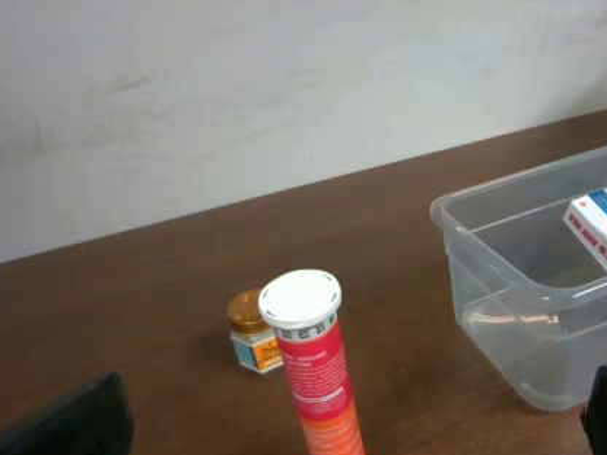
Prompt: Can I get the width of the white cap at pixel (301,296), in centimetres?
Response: Best guess: 3.3 centimetres.

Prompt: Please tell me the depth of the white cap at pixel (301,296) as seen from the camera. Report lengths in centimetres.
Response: Roughly 18.4 centimetres from the viewpoint.

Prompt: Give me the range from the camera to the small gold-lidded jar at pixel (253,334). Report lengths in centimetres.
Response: Maybe 33.1 centimetres.

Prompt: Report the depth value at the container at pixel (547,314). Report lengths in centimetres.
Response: Around 24.2 centimetres.

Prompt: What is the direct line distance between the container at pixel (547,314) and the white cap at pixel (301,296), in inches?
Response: ~5.3 inches

